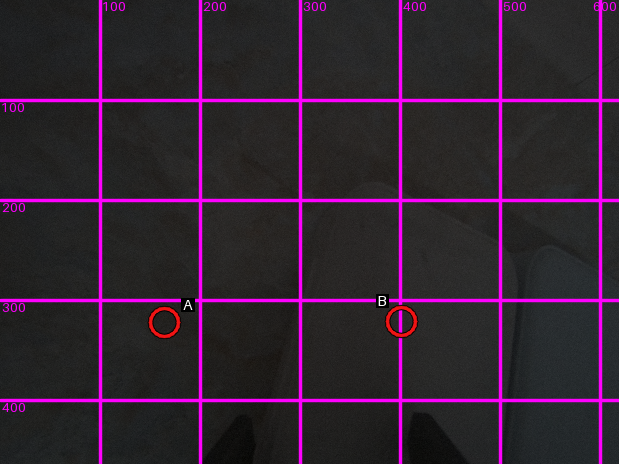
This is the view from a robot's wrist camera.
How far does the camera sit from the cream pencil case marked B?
3.9 in
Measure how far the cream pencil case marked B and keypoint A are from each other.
3.3 in
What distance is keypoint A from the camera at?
4.3 in
